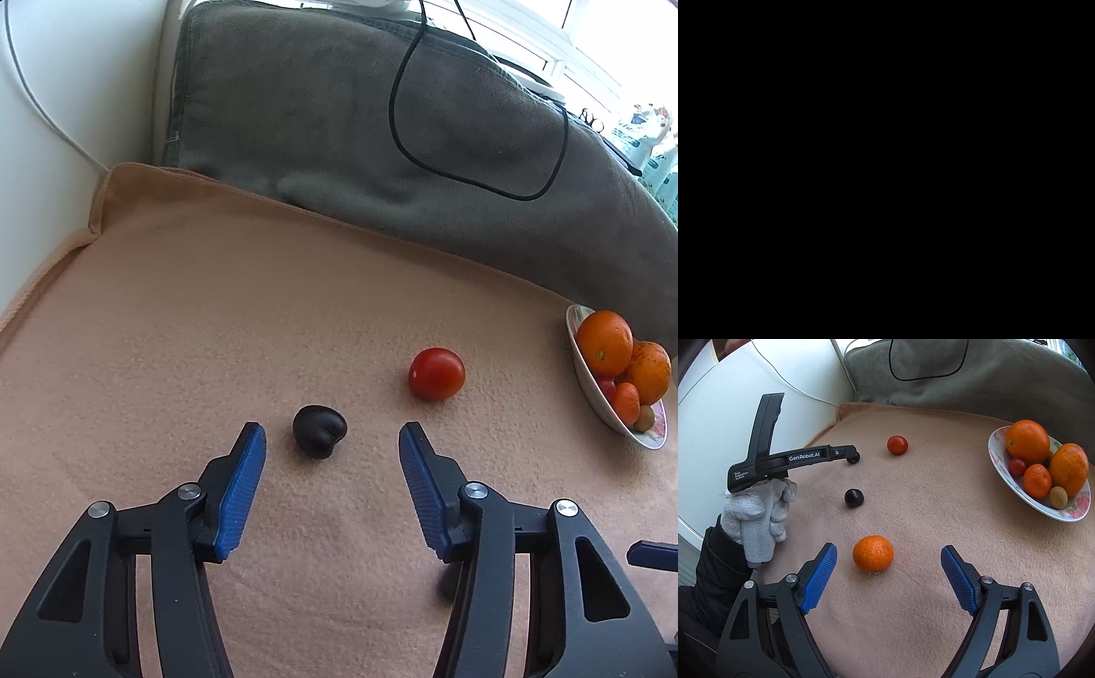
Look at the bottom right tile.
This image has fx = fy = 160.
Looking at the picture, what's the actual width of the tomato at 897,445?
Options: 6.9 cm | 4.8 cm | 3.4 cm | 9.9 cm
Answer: 3.4 cm
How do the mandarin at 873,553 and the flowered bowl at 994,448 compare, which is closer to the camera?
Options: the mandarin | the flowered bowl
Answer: the mandarin
